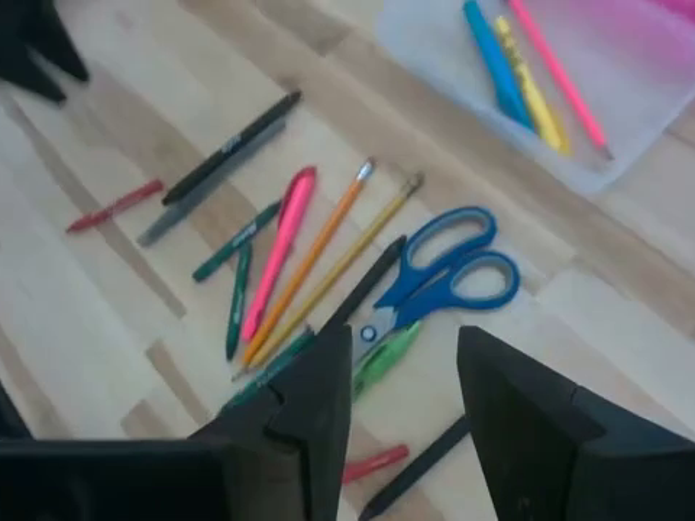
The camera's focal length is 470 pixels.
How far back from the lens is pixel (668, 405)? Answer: 274mm
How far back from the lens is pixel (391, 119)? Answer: 371mm
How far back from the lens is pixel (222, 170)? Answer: 386mm
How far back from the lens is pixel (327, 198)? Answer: 360mm
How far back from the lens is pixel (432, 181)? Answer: 348mm
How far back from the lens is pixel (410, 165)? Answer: 356mm
